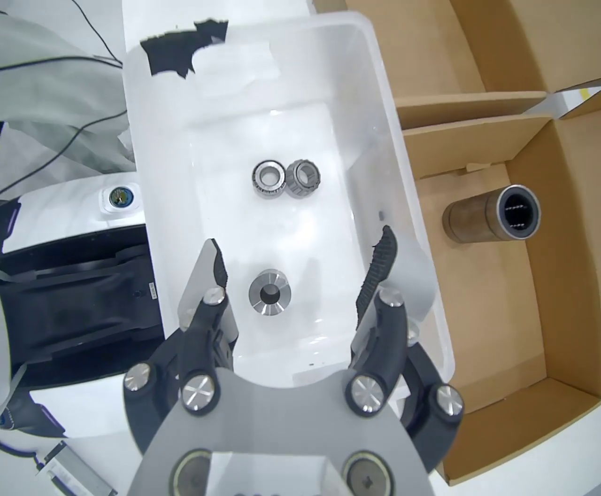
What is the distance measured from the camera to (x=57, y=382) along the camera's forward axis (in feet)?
1.41

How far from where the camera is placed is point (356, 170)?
0.797 ft

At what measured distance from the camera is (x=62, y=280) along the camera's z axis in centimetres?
47.6

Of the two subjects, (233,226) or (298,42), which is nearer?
(298,42)

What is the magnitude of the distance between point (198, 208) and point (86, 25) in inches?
54.32

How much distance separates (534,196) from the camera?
0.630ft

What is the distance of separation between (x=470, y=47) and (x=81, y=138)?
741 millimetres

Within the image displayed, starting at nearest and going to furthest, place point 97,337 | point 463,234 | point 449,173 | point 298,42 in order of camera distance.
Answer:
point 298,42, point 463,234, point 449,173, point 97,337

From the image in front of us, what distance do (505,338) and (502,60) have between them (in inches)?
13.31

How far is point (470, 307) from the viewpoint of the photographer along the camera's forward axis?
0.26m

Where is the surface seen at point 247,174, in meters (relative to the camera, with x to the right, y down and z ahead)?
(-0.052, -0.073, 0.256)

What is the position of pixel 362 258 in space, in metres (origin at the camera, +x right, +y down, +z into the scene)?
(0.079, 0.023, 0.255)

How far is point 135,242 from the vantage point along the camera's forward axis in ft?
1.81

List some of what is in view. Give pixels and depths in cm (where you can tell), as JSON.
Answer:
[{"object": "box", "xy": [563, 306]}, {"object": "bin", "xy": [374, 93], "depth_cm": 17.8}, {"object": "bushing", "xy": [269, 292]}]

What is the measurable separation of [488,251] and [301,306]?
238 mm

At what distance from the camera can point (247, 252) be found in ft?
0.82

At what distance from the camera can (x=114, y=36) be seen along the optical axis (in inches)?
34.92

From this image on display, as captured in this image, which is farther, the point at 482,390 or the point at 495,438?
the point at 482,390
